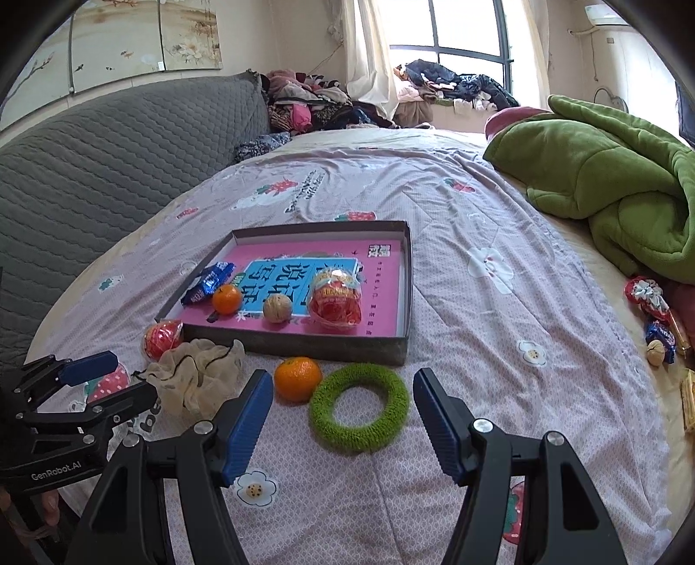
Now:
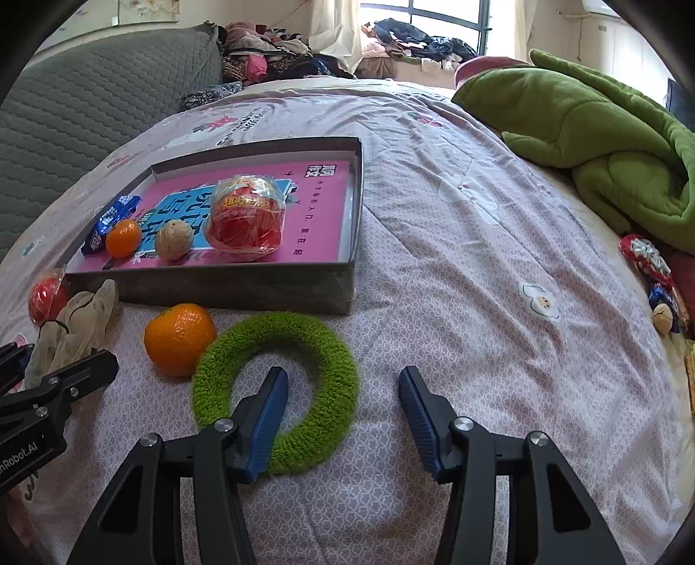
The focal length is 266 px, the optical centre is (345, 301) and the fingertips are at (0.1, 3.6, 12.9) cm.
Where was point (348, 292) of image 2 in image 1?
[404, 352]
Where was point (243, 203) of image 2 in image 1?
[337, 293]
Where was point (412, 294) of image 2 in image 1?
[443, 352]
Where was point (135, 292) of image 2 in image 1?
[250, 345]
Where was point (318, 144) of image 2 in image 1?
[375, 225]
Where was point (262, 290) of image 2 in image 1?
[349, 350]
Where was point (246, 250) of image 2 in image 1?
[338, 324]
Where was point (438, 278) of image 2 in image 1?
[461, 341]
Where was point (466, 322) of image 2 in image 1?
[477, 369]
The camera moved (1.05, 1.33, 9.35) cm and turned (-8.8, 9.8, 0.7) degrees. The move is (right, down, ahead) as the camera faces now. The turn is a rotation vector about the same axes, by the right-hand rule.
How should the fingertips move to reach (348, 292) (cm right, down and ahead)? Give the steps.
Same point in image 1: (404, 352)
Lens distortion: too large to triangulate
Depth by eye ≈ 13.5 cm
Right of the camera = (x - centre x) × depth / focal length = (348 - 345) × 13.5 / 266 = 0.2 cm
Down from the camera = (y - centre y) × depth / focal length = (292 - 301) × 13.5 / 266 = -0.5 cm
From the fingertips = (right, down, depth) - fingertips = (0.2, -0.5, 13.5) - (0.1, 3.6, 12.9) = (0.1, -4.1, 0.6) cm
Between the fingers? no
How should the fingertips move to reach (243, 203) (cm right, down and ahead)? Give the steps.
Same point in image 1: (337, 293)
Lens distortion: too large to triangulate
Depth by eye ≈ 13.8 cm
Right of the camera ≈ -5.9 cm
Down from the camera ≈ -5.7 cm
From the fingertips = (right, down, depth) - fingertips = (-5.9, -5.7, 13.8) - (0.1, 3.6, 12.9) = (-6.0, -9.3, 0.9) cm
Between the fingers? no
